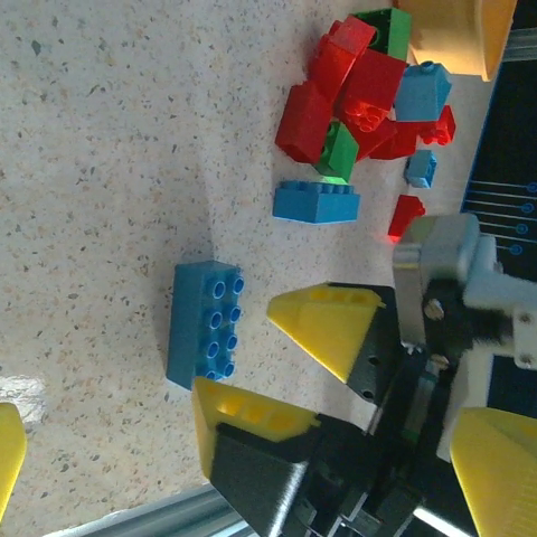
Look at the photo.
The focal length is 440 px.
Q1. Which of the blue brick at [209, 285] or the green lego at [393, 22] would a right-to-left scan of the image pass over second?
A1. The blue brick

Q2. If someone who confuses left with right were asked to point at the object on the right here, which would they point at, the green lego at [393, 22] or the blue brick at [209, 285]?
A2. The blue brick

